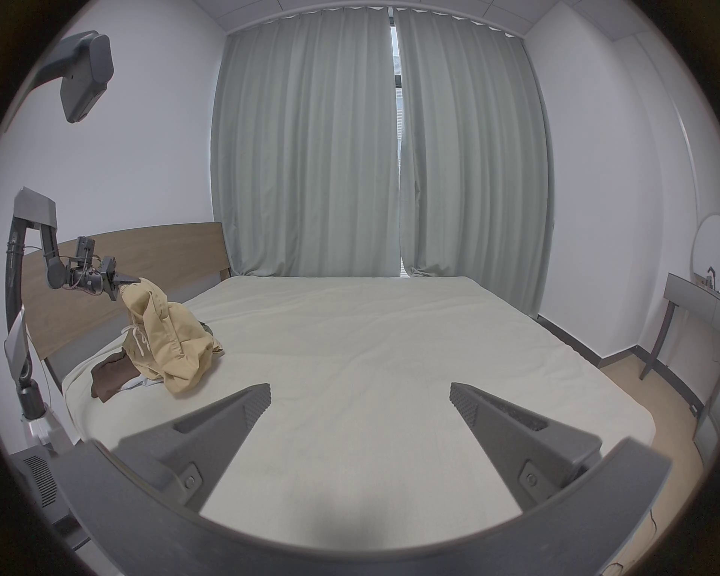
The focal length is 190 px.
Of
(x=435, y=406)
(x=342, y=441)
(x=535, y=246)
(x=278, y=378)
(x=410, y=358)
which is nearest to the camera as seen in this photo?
(x=342, y=441)

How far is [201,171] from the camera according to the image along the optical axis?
114.1 cm

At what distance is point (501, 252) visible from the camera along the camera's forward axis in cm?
131.5

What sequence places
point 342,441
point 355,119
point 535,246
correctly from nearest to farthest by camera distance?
point 342,441
point 355,119
point 535,246

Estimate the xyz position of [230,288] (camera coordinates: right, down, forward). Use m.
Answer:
(-0.890, 0.002, 1.193)

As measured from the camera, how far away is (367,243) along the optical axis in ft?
4.664

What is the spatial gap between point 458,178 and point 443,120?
445mm

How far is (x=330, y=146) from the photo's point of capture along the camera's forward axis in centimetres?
118.3

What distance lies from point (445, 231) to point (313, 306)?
42.23 inches

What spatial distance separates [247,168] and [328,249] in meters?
0.943

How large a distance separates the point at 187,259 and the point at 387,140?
5.262 feet

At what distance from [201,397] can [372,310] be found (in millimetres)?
711

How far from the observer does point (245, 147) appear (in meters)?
1.187

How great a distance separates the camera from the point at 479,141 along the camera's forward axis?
1.075 m

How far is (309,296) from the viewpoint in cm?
104.9

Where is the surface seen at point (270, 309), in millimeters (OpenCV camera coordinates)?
(-426, 99, 885)

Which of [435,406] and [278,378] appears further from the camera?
[278,378]

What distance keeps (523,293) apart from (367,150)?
5.602 ft

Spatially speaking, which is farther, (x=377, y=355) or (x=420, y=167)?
(x=420, y=167)

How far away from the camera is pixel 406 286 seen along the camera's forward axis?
121.4 cm

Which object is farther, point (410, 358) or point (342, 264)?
point (342, 264)

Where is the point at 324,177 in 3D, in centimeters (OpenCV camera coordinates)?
(-25.4, -79.7, 127.7)

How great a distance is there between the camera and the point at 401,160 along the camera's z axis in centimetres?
121.0
